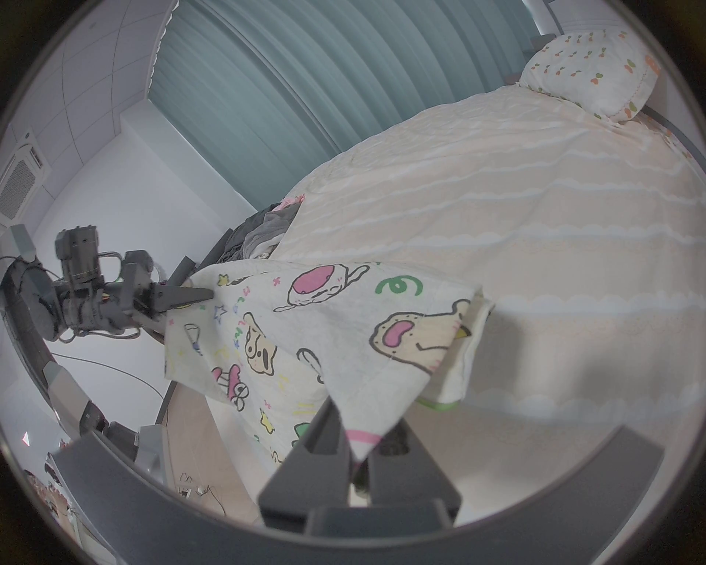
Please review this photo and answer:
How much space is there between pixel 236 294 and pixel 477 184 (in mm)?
322

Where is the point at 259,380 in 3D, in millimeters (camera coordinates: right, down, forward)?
(-60, 62, 107)

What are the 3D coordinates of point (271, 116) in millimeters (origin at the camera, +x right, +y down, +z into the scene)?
(-712, -1469, 1260)

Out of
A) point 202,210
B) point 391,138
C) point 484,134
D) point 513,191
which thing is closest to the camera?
point 513,191

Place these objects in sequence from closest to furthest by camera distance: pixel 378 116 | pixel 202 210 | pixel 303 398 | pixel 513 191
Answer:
1. pixel 303 398
2. pixel 513 191
3. pixel 378 116
4. pixel 202 210

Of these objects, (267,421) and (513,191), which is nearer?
(267,421)

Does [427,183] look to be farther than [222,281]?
Yes

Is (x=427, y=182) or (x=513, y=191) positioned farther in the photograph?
(x=427, y=182)

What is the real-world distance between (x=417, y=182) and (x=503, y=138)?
0.667 ft

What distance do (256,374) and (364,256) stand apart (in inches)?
8.25

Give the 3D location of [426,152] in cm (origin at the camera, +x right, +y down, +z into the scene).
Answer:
(17.6, -31.1, 38.1)

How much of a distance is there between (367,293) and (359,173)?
22.38 inches

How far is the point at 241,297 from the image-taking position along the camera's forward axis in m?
0.14

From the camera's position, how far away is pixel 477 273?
15.7cm

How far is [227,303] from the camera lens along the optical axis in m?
0.15

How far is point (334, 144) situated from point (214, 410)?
180.5cm

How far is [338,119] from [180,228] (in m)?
2.19

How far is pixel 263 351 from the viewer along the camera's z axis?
0.11 m

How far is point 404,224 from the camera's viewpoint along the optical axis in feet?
0.88

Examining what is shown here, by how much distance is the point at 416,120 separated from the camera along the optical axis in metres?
0.71

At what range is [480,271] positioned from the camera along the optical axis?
0.15 metres

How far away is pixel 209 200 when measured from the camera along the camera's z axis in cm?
199.0

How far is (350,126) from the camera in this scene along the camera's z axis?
122.6 cm
